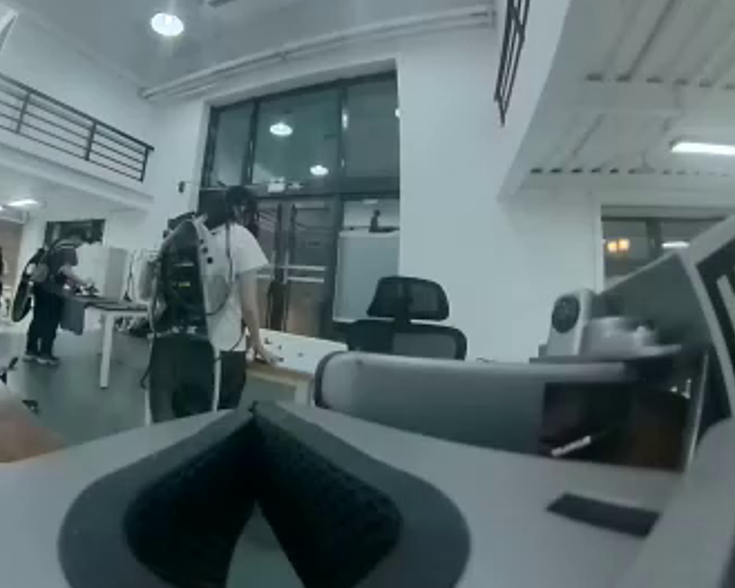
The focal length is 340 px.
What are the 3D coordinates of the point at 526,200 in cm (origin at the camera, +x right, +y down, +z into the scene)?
(194.1, -105.3, 405.9)

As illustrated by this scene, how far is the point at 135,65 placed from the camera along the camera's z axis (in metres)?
4.14

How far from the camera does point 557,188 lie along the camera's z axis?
399.2 centimetres

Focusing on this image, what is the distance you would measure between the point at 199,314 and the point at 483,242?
3677 mm

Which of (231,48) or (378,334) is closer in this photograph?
(378,334)

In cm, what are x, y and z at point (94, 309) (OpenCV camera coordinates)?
(-237.2, 22.1, 235.0)

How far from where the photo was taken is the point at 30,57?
8.063 ft

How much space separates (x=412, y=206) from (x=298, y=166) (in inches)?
77.67

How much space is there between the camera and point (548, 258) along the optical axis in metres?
4.02

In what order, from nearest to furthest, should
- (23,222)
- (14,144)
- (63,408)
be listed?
1. (63,408)
2. (14,144)
3. (23,222)

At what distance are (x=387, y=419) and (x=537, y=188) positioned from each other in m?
4.60

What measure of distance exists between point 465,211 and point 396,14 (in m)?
2.92

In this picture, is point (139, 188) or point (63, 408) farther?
point (139, 188)

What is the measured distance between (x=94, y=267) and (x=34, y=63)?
11.721 ft

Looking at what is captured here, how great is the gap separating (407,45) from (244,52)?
2.55 metres

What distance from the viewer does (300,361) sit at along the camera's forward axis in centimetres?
164.1

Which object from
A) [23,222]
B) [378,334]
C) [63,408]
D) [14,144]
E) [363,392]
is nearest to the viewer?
[363,392]

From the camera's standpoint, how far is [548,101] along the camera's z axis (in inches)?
80.20

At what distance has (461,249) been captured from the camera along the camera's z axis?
4.19 metres

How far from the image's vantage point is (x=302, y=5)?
400.8 cm

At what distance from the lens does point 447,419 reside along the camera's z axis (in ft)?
0.35

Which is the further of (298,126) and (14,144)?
(298,126)

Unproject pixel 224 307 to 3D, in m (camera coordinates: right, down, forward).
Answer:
(-0.526, 0.061, 1.189)
